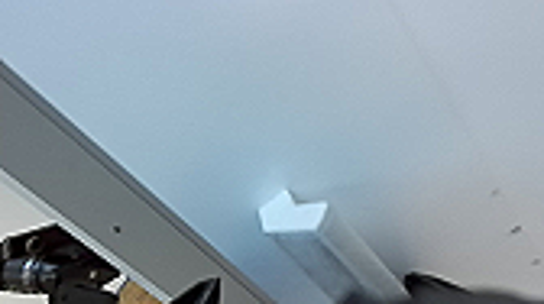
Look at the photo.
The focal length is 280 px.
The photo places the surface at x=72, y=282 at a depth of 0.35 m.
